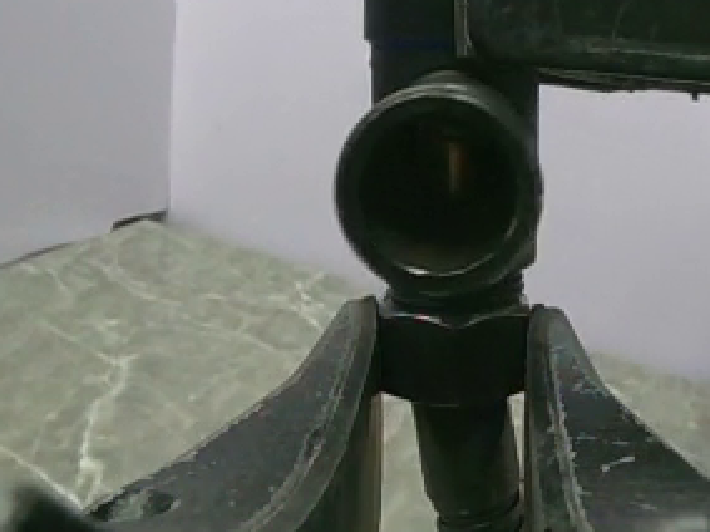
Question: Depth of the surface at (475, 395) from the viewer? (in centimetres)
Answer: About 10.6 centimetres

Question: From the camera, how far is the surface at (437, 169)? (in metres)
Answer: About 0.132 metres

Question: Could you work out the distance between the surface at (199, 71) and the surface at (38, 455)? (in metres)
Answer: About 0.504 metres

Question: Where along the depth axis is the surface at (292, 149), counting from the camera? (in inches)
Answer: About 40.2 inches

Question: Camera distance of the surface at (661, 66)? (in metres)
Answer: About 0.127 metres

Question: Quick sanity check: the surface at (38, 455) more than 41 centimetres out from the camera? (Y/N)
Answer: Y

